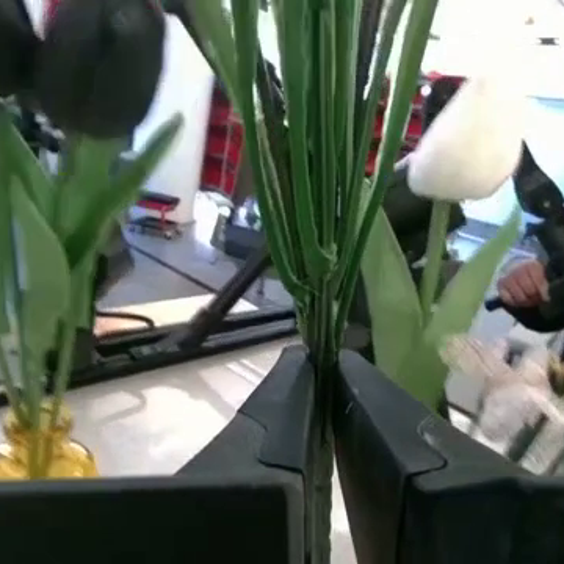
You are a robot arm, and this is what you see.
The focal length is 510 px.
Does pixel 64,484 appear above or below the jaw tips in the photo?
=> Below.
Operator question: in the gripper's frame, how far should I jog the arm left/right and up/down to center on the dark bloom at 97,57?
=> Left: 0.066 meters, up: 0.069 meters.
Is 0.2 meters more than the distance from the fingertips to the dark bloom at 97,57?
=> Yes.
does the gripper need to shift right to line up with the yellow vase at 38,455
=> No.
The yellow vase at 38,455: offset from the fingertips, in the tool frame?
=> Left: 0.130 meters, down: 0.111 meters, forward: 0.113 meters.
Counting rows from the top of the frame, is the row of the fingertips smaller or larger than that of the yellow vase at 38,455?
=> Smaller.
